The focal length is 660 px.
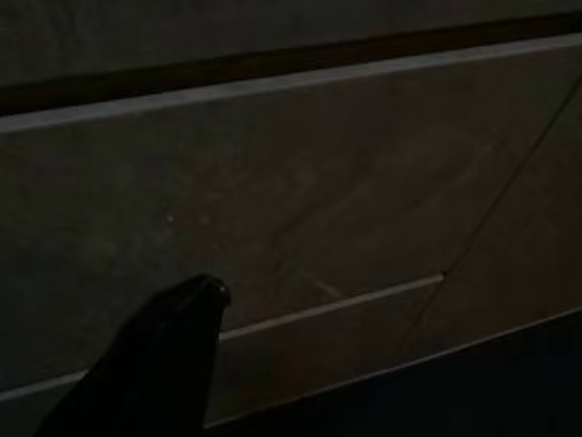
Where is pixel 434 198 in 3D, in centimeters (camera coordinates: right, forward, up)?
(8.4, 37.9, 1.2)

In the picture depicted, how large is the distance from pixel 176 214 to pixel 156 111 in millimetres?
74

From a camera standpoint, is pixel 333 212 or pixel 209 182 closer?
pixel 209 182

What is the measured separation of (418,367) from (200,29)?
0.593 metres

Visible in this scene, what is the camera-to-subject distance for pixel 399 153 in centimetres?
32.0

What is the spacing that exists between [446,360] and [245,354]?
0.303m

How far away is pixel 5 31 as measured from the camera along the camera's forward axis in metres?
0.198

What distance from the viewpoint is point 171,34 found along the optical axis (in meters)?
0.216

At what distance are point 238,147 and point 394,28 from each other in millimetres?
80

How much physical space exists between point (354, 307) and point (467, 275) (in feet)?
0.316

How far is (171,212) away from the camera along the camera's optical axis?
0.307 m

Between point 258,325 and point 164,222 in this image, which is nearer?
point 164,222

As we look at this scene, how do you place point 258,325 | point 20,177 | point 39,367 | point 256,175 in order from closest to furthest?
point 20,177 → point 256,175 → point 39,367 → point 258,325

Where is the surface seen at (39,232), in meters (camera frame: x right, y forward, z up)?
(-0.105, 0.292, -0.006)

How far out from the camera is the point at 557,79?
305mm

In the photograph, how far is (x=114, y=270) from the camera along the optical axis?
0.339 metres

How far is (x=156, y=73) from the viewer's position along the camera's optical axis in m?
0.230

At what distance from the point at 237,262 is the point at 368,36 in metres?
0.171

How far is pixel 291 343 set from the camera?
1.782ft

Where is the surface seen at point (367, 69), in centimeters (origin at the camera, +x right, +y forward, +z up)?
(3.0, 25.7, 5.9)

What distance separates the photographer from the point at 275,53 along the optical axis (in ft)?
0.777

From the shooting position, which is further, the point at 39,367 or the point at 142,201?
the point at 39,367

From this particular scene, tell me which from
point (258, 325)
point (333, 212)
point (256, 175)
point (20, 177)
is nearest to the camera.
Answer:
point (20, 177)
